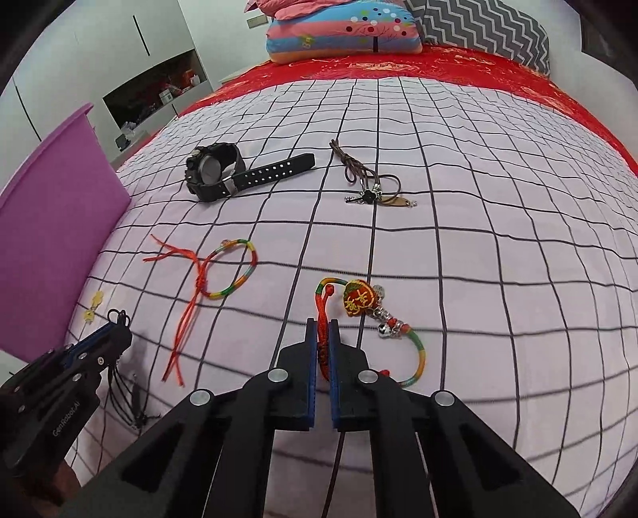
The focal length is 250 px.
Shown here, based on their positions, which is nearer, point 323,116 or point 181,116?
point 323,116

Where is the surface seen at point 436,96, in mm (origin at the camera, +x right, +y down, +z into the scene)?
(205, -308, 314)

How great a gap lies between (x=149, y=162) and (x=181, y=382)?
43.7 centimetres

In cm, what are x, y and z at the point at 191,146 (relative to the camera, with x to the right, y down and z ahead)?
(-21.8, -21.3, 33.4)

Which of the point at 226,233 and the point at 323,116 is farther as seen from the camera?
the point at 323,116

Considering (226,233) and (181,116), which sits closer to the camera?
(226,233)

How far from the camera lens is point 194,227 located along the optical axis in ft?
0.690

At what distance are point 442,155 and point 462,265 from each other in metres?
0.134

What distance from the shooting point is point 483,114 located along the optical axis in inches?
10.49

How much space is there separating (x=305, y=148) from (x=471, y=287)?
221 mm

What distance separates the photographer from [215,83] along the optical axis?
160.6 centimetres

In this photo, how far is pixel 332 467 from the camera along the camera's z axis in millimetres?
93

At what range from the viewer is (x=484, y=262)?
14.0cm

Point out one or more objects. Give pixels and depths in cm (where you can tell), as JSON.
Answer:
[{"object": "charm bracelet", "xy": [359, 299]}, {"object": "brown cord necklace", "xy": [367, 179]}, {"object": "bed", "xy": [478, 199], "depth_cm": 16.8}]

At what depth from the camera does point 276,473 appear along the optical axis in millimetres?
95

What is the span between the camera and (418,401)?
0.211ft

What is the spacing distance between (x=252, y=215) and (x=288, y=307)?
0.096 meters

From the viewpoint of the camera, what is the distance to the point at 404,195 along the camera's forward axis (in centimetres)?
18.4
